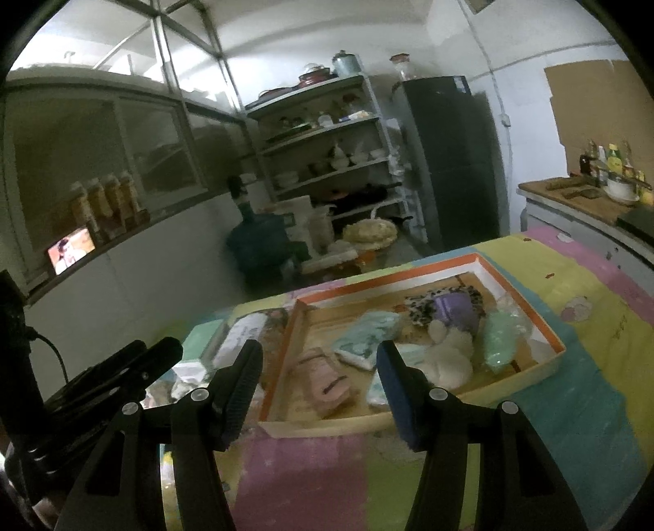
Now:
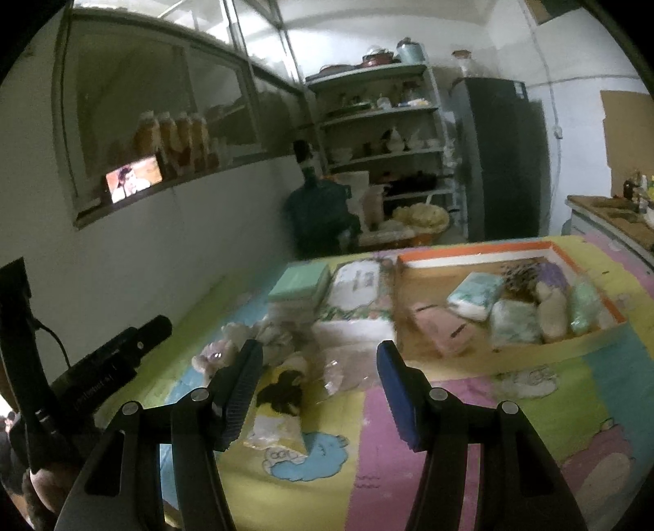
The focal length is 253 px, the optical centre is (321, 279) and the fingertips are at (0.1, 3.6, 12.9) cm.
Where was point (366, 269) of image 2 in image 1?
[253, 324]
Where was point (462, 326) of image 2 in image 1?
[337, 380]
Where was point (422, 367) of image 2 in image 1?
[284, 429]
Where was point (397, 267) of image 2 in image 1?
[297, 312]
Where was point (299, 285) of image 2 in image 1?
[197, 345]
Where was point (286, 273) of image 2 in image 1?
[192, 332]
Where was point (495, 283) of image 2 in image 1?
[385, 324]
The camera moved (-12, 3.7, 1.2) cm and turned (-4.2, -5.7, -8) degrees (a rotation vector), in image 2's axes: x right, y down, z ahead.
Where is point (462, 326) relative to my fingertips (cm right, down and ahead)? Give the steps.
Same point in image 1: (337, 380)
Lens distortion: too large to triangulate
Estimated depth ≈ 23.0 cm
Right of the camera ≈ 14.7 cm
Down from the camera ≈ 4.9 cm
Offset = (right, down, depth) − fingertips = (14.7, 4.9, 23.0) − (0.1, 3.6, 12.9) = (14.6, 1.3, 10.1) cm
Would the fingertips close on that exact spot? no
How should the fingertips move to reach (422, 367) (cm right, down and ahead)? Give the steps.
Same point in image 1: (284, 429)
Lens distortion: too large to triangulate
Estimated depth ≈ 20.0 cm
Right of the camera ≈ 8.8 cm
Down from the camera ≈ 7.8 cm
Offset = (right, down, depth) − fingertips = (8.8, 7.8, 20.0) − (0.1, 3.6, 12.9) = (8.7, 4.2, 7.1) cm
Would the fingertips close on that exact spot? no
